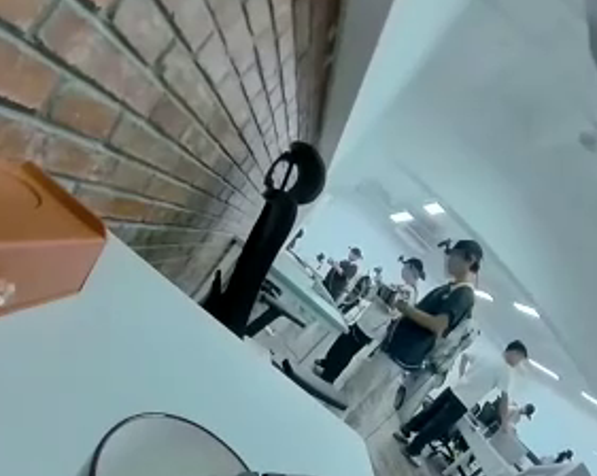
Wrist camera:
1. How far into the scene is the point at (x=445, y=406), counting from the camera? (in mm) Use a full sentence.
From the lens, the point at (x=445, y=406) is about 2888 mm away.
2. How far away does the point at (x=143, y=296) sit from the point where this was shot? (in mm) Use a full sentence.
The point at (x=143, y=296) appears at a camera distance of 382 mm.
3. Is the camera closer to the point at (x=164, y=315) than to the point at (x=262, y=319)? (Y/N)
Y
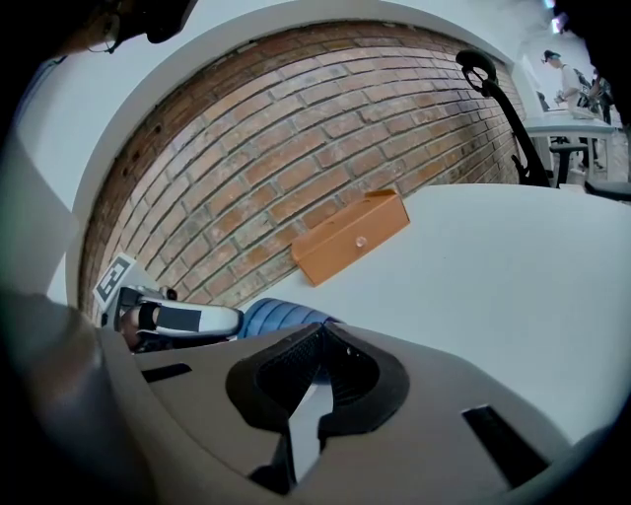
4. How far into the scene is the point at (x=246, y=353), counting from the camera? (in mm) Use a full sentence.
From the lens, the point at (x=246, y=353) is about 61 mm away.
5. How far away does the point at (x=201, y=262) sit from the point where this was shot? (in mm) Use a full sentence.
The point at (x=201, y=262) appears at a camera distance of 368 mm.
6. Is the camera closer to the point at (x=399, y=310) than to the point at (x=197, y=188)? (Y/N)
Y
